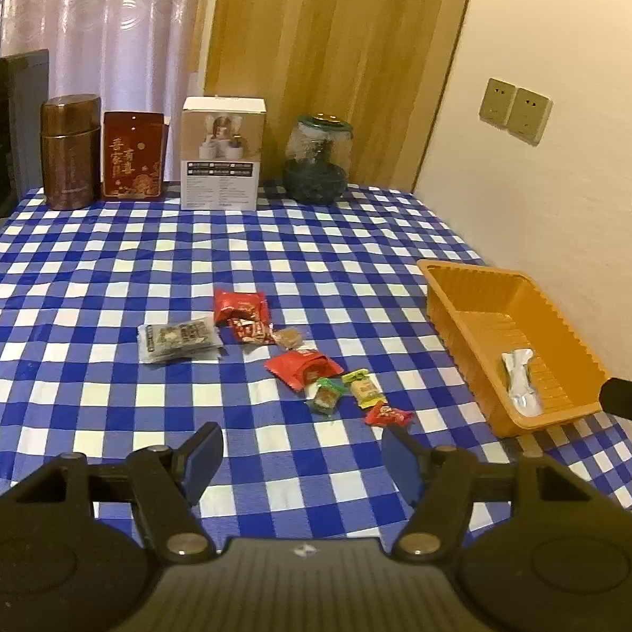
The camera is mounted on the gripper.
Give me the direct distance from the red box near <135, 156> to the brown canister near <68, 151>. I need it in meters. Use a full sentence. As the crow flies, the red box near <135, 156> to the brown canister near <68, 151> is 0.120 m.
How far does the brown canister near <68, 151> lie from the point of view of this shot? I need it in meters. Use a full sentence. Measured from the camera, the brown canister near <68, 151> is 0.528 m away.
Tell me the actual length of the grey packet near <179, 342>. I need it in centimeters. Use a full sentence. Tip to tip, the grey packet near <179, 342> measures about 8.7 cm.
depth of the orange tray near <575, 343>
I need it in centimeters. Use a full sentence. Seen from the camera, the orange tray near <575, 343> lies at a depth of 44.6 cm.
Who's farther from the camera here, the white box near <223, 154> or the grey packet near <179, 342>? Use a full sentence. Of the white box near <223, 154> and the grey packet near <179, 342>, the more distant from the viewpoint is the white box.
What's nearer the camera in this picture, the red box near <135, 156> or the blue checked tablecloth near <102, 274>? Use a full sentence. Weighing the red box near <135, 156> against the blue checked tablecloth near <102, 274> for camera distance, the nearer is the blue checked tablecloth.
